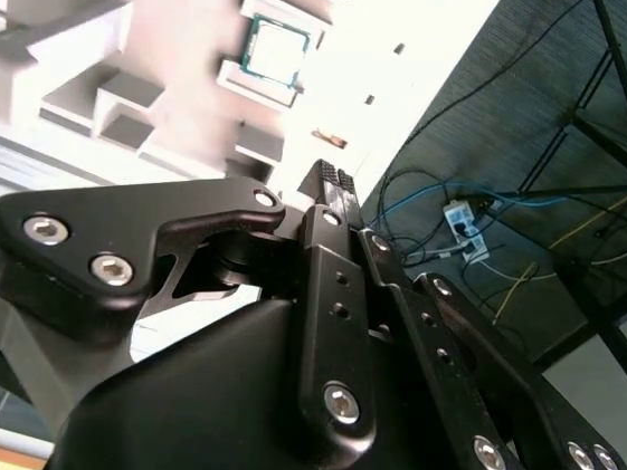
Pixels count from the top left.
Estimate the camera's range to the spot at pixel (363, 174). [metres]
Answer:
0.361 m
Checking: how far is the spot at pixel (499, 79) from my camera right now in metres?
Answer:
1.134 m
Estimate how far from the lens the spot at pixel (301, 136) is. [metres]
Answer:
0.335 m
